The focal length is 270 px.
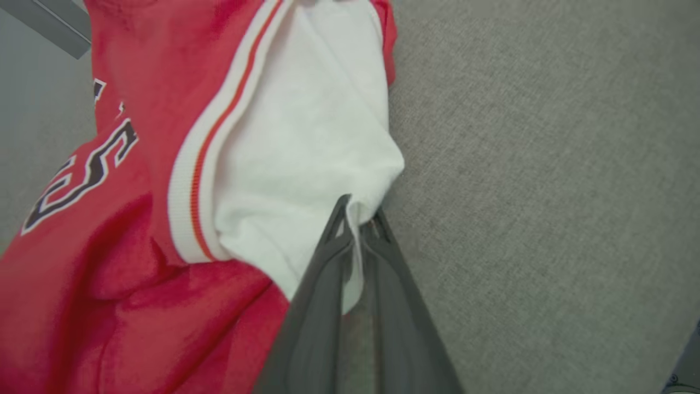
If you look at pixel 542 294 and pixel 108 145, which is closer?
pixel 542 294

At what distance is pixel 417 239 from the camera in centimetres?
11.8

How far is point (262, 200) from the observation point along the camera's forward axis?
10.0 cm

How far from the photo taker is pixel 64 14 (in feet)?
1.320

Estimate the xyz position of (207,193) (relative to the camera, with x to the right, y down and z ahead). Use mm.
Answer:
(-50, 2, 91)

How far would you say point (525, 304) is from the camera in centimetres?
10.8

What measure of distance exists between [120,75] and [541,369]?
23.7 cm

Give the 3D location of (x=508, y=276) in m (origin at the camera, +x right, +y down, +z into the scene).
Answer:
(0.068, 0.038, 0.111)

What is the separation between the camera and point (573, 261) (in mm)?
110

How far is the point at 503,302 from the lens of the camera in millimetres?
109

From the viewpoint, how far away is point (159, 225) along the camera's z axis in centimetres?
9.4

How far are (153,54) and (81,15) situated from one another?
53.7 cm

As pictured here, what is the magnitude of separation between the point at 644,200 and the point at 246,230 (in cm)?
17.3

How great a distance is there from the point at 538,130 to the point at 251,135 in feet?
0.425

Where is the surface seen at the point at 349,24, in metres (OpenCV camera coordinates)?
(0.000, -0.073, 0.116)

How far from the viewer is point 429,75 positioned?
141mm

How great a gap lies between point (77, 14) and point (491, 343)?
2.314 ft

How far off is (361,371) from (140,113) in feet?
0.468

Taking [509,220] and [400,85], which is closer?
[509,220]

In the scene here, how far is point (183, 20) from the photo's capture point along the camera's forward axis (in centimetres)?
11.7

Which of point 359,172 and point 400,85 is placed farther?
point 400,85
